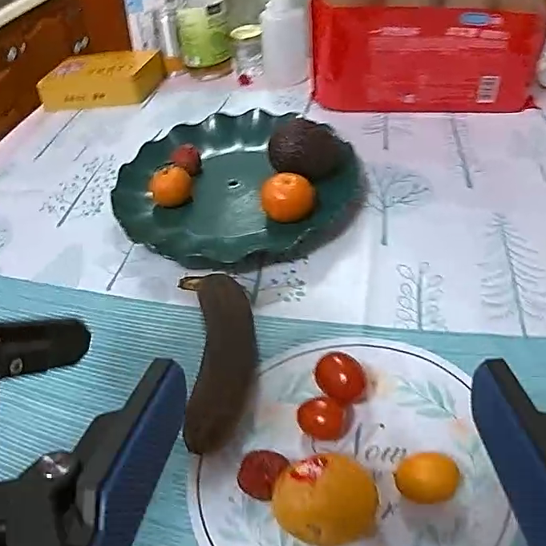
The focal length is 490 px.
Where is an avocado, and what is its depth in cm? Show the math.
Location: (306, 148)
Edge pixels: (269, 138), (342, 158)
Span in pixels = sqrt((342 - 269)^2 + (158 - 138)^2) = 76 px
Real span: about 7.2 cm
Distance from the camera = focal length * real span / span in pixels = 490 * 7.2 / 76 = 46.4 cm
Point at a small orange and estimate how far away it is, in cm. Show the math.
Location: (288, 195)
Edge pixels: (260, 197), (314, 197)
Span in pixels = 314 - 260 = 54 px
Real span: about 4.7 cm
Distance from the camera = focal length * real span / span in pixels = 490 * 4.7 / 54 = 42.6 cm
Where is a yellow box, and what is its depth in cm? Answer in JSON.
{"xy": [101, 79], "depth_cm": 62.2}
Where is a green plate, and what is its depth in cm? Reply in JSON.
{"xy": [226, 228], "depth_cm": 43.4}
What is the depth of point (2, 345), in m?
0.123
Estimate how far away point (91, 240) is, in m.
0.430
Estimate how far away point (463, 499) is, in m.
0.254
